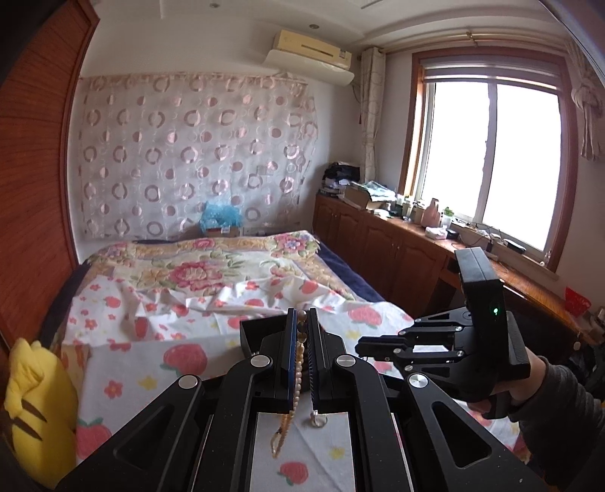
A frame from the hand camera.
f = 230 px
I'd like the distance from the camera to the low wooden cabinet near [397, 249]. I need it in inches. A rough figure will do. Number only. 61
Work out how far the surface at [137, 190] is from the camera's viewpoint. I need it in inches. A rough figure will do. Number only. 61
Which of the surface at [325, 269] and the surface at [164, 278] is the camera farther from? surface at [325, 269]
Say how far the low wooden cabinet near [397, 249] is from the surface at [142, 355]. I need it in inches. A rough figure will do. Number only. 63
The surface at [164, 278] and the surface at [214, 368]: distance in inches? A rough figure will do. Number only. 33
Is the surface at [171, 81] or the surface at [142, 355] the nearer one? surface at [142, 355]
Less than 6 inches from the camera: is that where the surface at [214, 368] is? No
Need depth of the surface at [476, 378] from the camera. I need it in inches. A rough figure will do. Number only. 5
